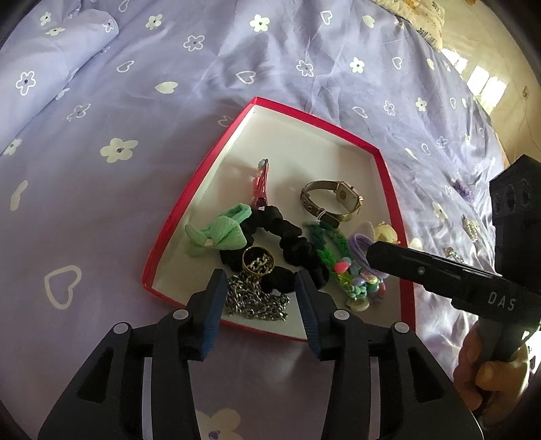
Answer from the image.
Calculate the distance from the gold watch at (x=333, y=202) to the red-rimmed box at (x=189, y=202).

149mm

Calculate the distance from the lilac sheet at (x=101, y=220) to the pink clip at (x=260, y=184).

143mm

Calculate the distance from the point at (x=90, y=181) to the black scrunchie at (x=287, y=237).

189mm

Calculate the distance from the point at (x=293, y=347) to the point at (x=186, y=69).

423mm

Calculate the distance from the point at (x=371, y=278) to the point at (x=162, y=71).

426mm

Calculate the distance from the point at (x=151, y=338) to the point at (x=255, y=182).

152mm

